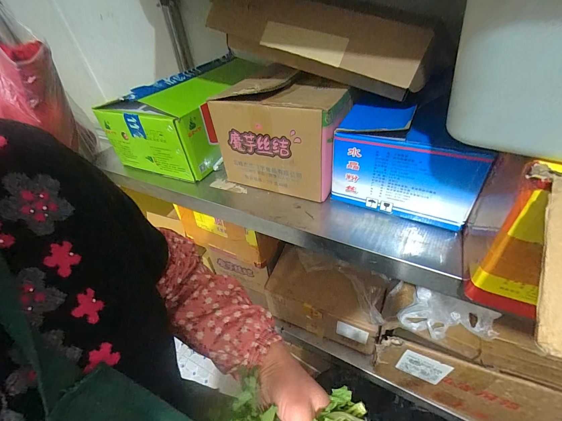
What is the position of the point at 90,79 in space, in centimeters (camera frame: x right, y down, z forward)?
(-91.4, -62.9, 126.6)

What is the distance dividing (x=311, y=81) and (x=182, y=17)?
58.8 centimetres

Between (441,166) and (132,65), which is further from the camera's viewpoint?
(132,65)

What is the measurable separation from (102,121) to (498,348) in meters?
0.950

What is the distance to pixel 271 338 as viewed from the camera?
328 millimetres

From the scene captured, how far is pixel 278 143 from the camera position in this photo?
45.8 centimetres

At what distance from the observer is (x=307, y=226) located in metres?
0.464

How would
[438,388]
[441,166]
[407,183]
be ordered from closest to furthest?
[441,166], [407,183], [438,388]

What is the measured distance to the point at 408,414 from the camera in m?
0.768

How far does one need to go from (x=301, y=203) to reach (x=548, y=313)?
1.209 ft

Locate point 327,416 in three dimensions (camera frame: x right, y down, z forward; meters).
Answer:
(0.045, 0.201, 0.258)

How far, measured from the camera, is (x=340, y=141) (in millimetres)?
419

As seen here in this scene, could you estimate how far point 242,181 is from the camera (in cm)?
56.7

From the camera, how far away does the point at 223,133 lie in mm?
567

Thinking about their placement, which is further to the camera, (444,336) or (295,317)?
(295,317)

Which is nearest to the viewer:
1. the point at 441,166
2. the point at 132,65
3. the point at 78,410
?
the point at 78,410

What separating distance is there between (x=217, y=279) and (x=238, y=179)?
0.247 m

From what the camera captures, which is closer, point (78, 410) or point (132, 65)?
point (78, 410)

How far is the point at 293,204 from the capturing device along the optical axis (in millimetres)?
512

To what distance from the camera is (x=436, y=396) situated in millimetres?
573

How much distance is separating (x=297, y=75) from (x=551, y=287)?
477 millimetres

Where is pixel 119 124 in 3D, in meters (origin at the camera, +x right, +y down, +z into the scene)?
(-0.363, -0.192, 0.592)
